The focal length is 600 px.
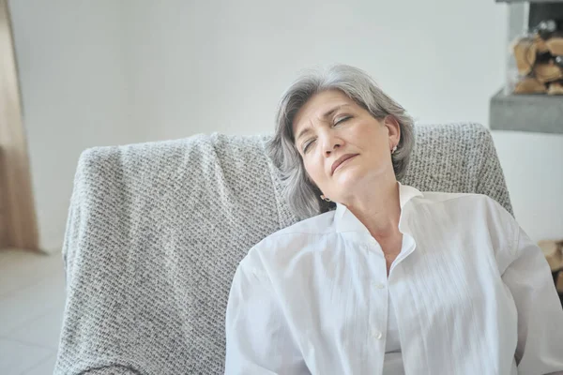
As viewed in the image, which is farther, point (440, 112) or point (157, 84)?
point (157, 84)

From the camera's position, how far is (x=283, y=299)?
1.27 metres

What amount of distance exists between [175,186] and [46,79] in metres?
1.93

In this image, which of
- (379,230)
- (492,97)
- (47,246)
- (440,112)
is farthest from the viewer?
(47,246)

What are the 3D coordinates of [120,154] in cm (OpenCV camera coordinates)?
(-41, -8, 152)

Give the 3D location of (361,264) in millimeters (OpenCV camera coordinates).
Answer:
(175, 169, 1321)

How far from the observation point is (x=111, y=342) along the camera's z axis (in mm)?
1298

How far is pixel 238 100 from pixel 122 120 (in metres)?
0.79

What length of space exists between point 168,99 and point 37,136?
0.72 m

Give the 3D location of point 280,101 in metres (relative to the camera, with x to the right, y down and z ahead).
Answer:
(0.00, -0.20, 1.42)

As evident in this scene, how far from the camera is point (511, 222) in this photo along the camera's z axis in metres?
1.36

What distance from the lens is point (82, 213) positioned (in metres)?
1.42

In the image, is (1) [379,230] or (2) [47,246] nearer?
(1) [379,230]

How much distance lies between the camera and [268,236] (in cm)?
139

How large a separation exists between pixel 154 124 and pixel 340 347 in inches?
98.5

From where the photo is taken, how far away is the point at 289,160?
1.48m

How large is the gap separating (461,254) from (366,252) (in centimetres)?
20

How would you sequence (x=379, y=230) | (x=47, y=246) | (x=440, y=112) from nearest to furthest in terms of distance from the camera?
(x=379, y=230), (x=440, y=112), (x=47, y=246)

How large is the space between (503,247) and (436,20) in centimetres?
150

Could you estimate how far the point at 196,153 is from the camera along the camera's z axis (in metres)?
1.55

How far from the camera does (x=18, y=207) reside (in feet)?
10.4

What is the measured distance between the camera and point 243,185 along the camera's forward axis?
152 cm

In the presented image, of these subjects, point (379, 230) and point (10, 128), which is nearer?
point (379, 230)
